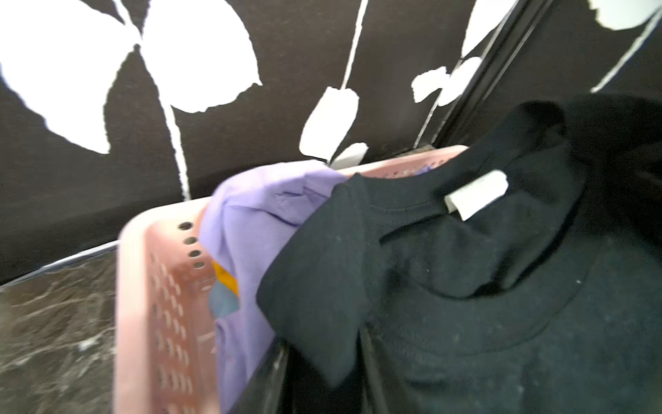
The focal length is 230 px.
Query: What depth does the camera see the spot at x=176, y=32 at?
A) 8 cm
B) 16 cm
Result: B
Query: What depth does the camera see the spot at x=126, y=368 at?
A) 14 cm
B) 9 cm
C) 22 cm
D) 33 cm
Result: B
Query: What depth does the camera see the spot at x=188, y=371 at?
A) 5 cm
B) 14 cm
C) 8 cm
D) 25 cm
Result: B
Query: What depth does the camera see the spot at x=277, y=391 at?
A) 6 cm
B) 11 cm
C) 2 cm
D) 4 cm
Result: A
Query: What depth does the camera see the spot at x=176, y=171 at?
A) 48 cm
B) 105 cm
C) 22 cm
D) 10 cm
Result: C
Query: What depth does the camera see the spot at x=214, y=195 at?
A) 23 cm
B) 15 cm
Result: B
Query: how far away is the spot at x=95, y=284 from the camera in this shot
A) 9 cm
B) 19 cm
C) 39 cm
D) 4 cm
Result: B
